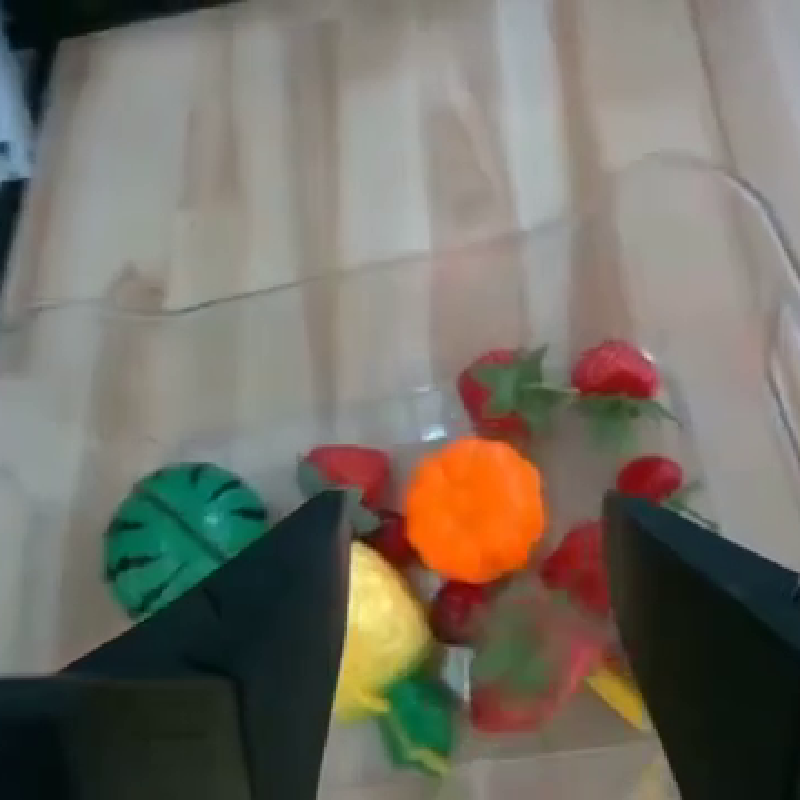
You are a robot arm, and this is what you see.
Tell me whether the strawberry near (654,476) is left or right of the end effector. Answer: I'd say right.
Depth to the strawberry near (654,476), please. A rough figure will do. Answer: Estimated at 26 cm.
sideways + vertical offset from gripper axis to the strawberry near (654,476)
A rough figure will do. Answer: Move the gripper 7 cm to the right and 6 cm down.
